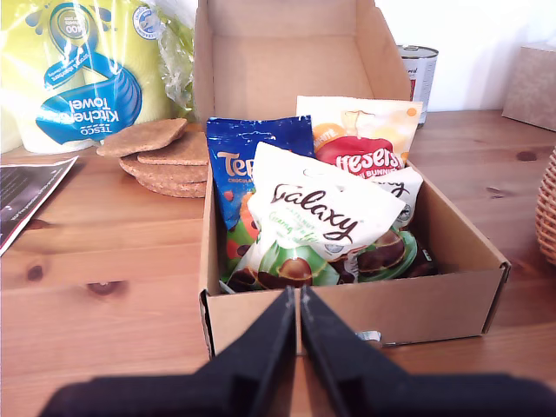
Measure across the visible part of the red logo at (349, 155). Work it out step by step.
Real size: about 8.5 cm
Opposite edges: (315, 152), (401, 161)
Apparent size = sqrt((401 - 315)^2 + (161 - 152)^2) = 86 px
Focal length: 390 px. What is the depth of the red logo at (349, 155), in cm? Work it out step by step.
Distance from the camera = focal length * real size / apparent size = 390 * 8.5 / 86 = 38.5 cm
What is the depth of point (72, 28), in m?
0.490
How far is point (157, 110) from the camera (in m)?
0.553
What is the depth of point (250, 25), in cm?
50.6
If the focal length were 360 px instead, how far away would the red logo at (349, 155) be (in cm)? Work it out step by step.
Distance from the camera = focal length * real size / apparent size = 360 * 8.5 / 86 = 35.6 cm
